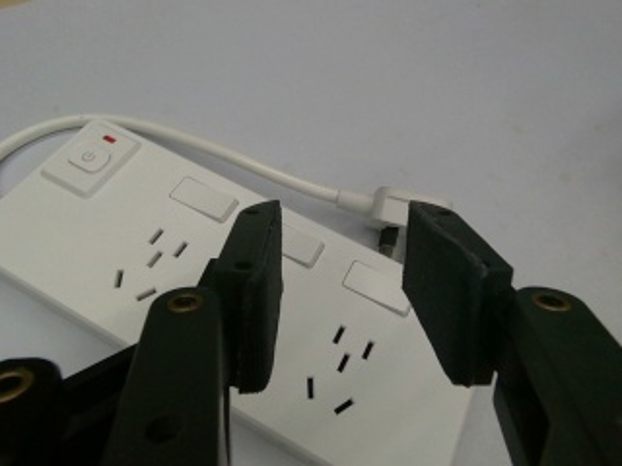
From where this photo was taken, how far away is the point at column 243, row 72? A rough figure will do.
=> 11 inches
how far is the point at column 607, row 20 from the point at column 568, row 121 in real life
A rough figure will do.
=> 6 inches
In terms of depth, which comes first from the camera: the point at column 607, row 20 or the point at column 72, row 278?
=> the point at column 72, row 278
